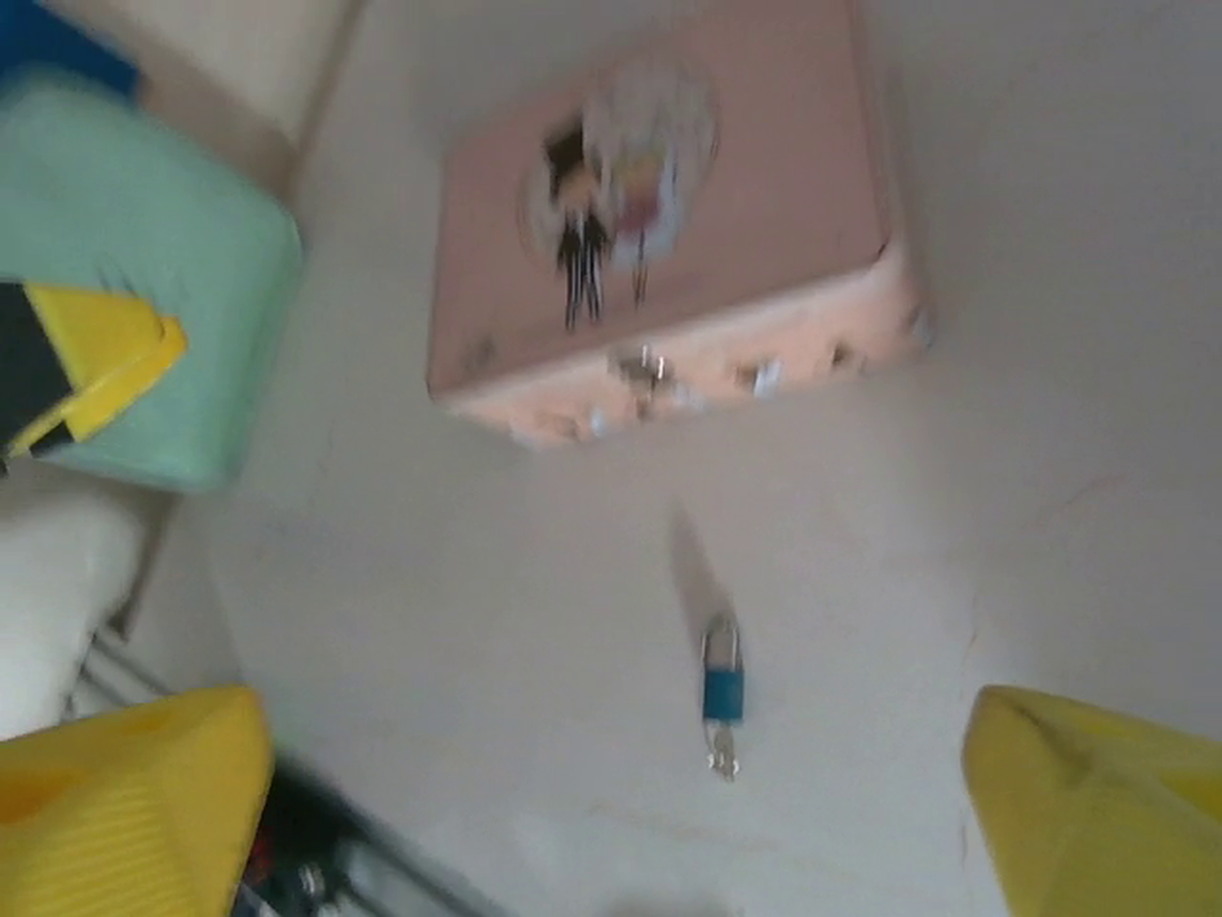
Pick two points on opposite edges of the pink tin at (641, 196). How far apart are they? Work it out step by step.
Real size ≈ 18.8 cm
Endpoints: (608, 60), (694, 409)
Apparent size = √((694 − 608)² + (409 − 60)²) = 359 px
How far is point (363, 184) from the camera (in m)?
0.670
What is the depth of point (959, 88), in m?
0.376
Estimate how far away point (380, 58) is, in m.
0.725
